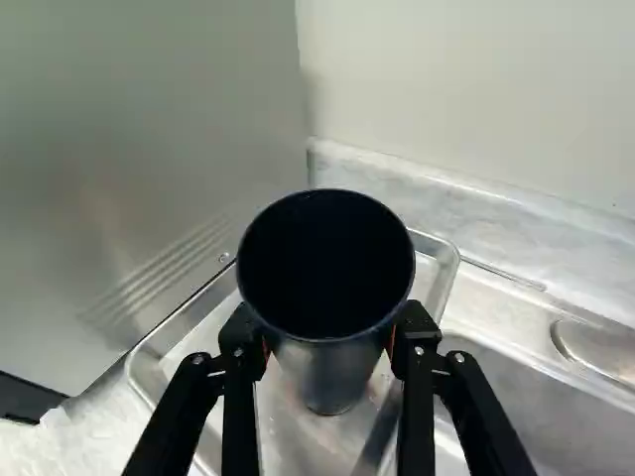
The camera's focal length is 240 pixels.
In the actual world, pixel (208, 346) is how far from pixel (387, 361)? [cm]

18.3 centimetres

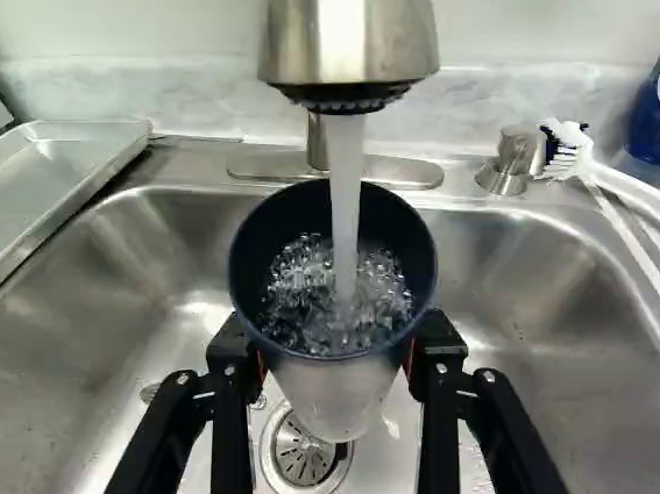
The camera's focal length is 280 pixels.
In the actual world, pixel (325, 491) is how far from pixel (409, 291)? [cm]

31.5 centimetres

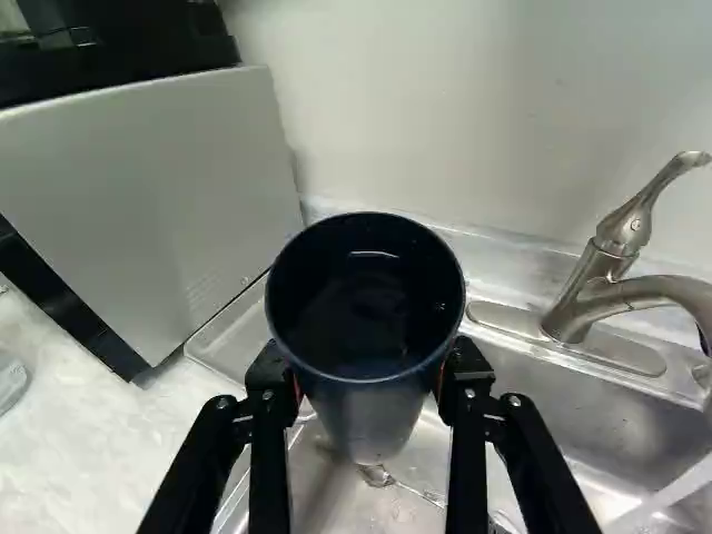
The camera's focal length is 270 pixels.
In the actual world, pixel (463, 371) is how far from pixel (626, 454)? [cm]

49.3 centimetres

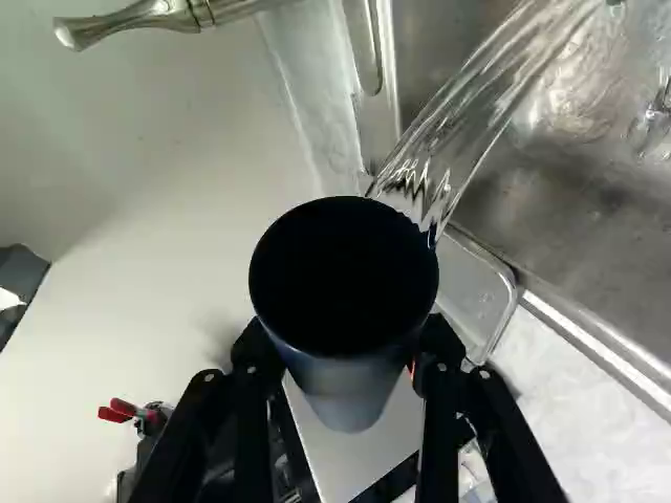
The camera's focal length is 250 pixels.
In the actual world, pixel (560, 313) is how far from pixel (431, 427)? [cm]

22.7 centimetres

